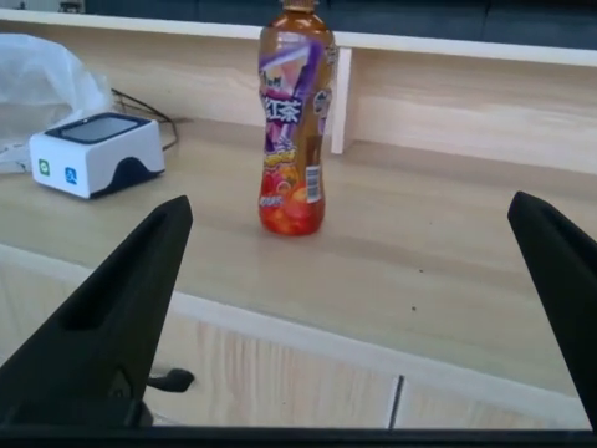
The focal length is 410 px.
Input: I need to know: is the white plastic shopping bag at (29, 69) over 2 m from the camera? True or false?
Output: false
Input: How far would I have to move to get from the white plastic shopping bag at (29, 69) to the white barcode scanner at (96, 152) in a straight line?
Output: around 0.367 m
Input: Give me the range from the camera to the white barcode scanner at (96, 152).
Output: around 0.445 m
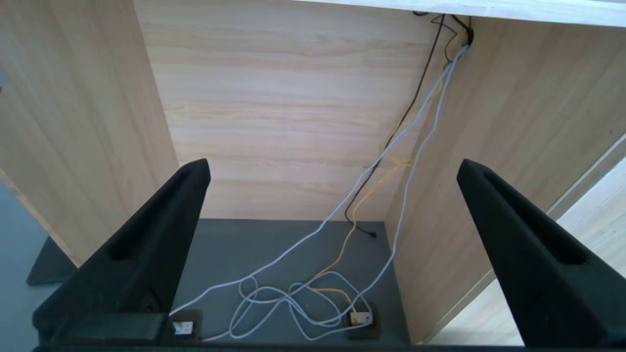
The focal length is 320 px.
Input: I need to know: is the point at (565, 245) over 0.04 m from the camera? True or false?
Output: true
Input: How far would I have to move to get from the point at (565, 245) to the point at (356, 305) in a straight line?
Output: around 1.033 m
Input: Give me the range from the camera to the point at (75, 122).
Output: around 0.512 m
